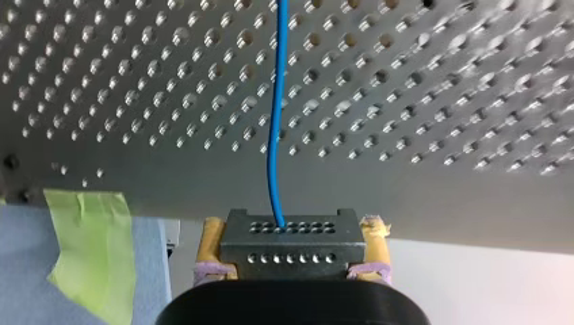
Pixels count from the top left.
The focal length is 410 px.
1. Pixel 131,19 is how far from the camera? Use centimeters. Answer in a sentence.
The depth of pixel 131,19 is 24.4 centimetres.
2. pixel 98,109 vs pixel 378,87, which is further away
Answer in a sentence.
Between pixel 98,109 and pixel 378,87, the greater distance from the camera belongs to pixel 98,109.
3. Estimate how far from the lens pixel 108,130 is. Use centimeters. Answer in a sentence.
The depth of pixel 108,130 is 28.7 centimetres.
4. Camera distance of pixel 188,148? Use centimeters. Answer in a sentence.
The camera sees pixel 188,148 at a depth of 28.4 centimetres.
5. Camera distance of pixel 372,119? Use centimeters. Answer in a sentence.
The estimated depth of pixel 372,119 from the camera is 25.2 centimetres.
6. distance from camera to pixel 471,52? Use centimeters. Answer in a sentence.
Relative to the camera, pixel 471,52 sits at a depth of 22.3 centimetres.
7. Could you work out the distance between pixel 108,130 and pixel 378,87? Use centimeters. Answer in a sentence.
Pixel 108,130 and pixel 378,87 sit about 18.6 centimetres from each other.
